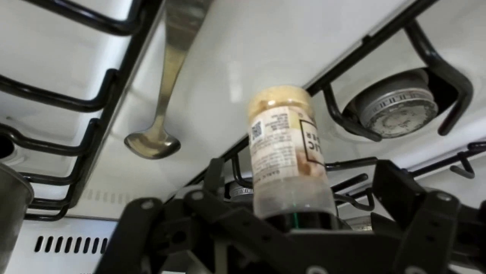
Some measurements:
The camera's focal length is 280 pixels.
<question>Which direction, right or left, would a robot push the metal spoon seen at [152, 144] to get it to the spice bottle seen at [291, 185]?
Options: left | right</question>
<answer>right</answer>
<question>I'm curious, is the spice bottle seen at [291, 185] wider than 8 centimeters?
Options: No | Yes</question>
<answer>No</answer>
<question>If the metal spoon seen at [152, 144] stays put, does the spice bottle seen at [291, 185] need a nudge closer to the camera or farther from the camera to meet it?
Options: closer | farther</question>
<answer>farther</answer>
